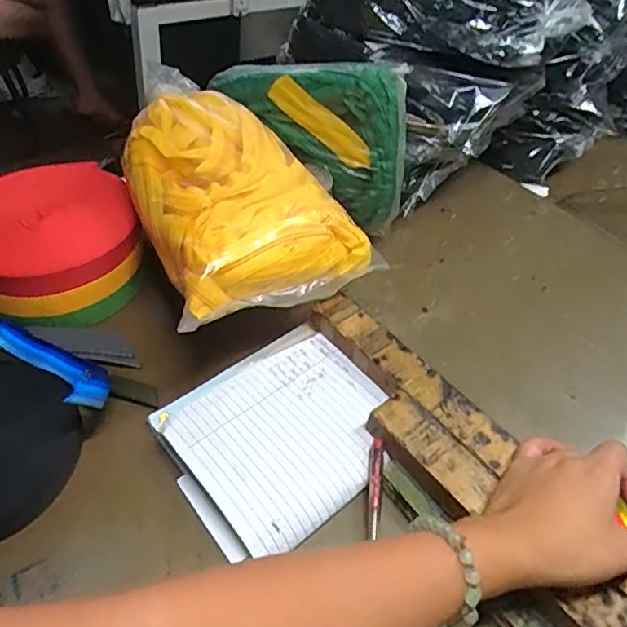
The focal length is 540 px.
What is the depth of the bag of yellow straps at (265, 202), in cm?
49.9
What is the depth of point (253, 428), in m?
0.430
